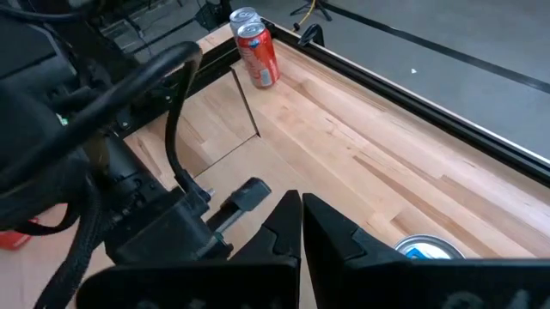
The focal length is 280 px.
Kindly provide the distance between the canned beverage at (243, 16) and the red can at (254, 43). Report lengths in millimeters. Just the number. 92
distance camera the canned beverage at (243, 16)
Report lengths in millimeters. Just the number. 569
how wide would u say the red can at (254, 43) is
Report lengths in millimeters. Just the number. 63
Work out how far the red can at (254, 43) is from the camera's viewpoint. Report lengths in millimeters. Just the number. 522
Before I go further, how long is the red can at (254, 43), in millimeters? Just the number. 128
